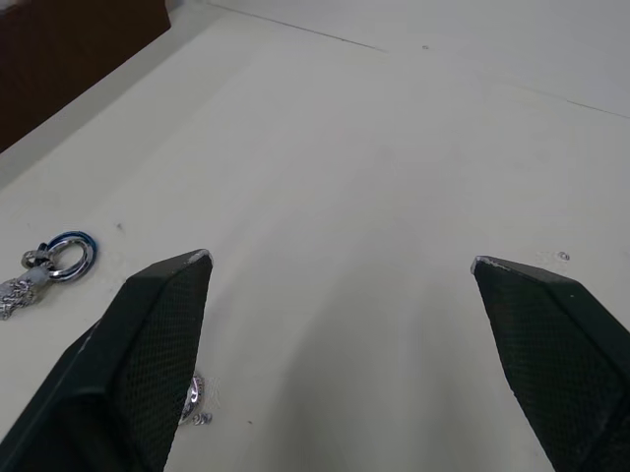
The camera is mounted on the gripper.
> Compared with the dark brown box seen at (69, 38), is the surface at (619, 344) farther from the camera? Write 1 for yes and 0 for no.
0
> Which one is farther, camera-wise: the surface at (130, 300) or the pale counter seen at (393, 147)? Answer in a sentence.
Looking at the surface at (130, 300) and the pale counter seen at (393, 147), the one further back is the pale counter seen at (393, 147).
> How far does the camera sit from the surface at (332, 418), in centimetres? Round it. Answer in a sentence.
The surface at (332, 418) is at a depth of 12 cm.
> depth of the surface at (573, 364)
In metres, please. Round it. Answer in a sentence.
Along the camera's viewing axis, the surface at (573, 364) is 0.07 m out.
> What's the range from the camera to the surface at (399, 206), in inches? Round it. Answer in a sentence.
From the lens, the surface at (399, 206) is about 7 in away.
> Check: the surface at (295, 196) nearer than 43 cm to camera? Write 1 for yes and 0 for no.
1
